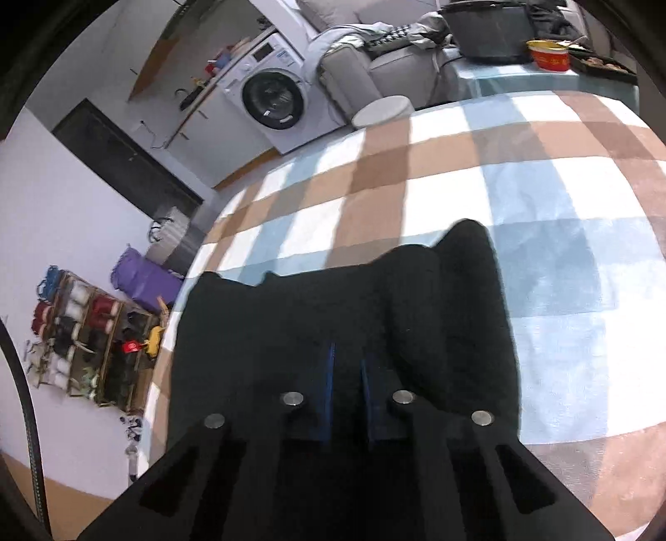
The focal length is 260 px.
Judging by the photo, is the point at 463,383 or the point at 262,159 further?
the point at 262,159

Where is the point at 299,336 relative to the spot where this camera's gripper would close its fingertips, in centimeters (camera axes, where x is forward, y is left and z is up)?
(3.6, 3.0, 0.4)

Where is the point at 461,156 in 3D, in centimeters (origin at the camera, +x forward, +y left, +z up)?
(19.2, -10.9, 12.0)

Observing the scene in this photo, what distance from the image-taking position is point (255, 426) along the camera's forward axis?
0.063 meters

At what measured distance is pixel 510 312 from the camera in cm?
12.0

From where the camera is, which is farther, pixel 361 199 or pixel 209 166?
pixel 209 166

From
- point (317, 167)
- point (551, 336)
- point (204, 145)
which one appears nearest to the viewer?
point (551, 336)

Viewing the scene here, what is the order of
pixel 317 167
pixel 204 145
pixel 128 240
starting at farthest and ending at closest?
1. pixel 204 145
2. pixel 128 240
3. pixel 317 167

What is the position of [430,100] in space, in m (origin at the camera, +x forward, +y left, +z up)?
(1.114, -0.510, 1.089)

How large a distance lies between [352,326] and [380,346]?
0.072 feet

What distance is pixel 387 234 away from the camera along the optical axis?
7.69 inches

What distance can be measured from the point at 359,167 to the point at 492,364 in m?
0.241

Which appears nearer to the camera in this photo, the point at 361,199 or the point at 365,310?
the point at 365,310

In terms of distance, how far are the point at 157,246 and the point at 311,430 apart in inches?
63.95

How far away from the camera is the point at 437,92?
3.371 feet

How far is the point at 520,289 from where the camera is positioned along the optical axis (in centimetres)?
11.9

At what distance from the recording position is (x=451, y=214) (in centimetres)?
17.1

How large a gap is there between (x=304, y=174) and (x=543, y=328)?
12.78 inches

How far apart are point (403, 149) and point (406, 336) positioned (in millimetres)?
210

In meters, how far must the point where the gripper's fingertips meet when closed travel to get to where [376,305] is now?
0.038

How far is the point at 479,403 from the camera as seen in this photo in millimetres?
96

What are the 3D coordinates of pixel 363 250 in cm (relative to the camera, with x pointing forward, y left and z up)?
(20.1, -1.7, 3.0)

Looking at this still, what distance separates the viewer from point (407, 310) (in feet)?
0.439

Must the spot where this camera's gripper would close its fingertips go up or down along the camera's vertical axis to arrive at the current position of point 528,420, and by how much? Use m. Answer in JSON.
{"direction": "down", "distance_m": 0.028}

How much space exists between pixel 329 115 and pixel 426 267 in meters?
1.890

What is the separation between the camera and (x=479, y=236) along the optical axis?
0.136m

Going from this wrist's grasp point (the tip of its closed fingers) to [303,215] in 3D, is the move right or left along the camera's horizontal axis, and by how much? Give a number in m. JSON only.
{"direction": "left", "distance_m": 0.044}
